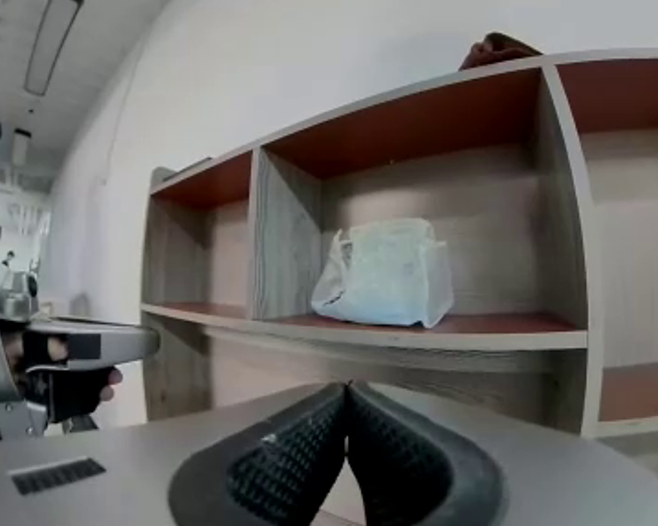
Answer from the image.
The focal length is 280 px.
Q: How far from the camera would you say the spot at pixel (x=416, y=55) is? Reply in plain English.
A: The distance between the camera and the spot at pixel (x=416, y=55) comes out to 35.1 cm.
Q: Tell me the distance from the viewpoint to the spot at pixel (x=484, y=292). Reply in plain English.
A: Looking through the camera, the spot at pixel (x=484, y=292) is about 29.3 cm away.
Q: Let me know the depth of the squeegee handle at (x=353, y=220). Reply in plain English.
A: No squeegee handle in view, so I can't say.
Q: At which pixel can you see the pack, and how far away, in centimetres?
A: (x=385, y=275), 23.7 cm
